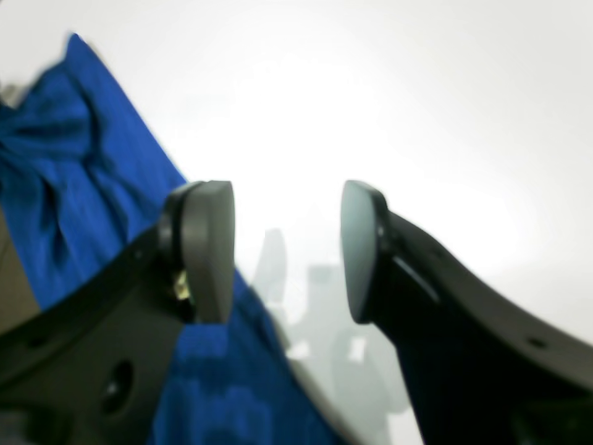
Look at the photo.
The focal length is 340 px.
Query: Find the shirt. Give the pixel, then the depth in inches. If something is missing from the image, reply 'None'.
Result: (x=70, y=185), 11.1 inches
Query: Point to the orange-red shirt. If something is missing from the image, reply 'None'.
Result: None
Query: Compute the norm of the vector from the spot at pixel (x=134, y=288) to the spot at pixel (x=546, y=93). [inches] Digits only.
Result: 8.0
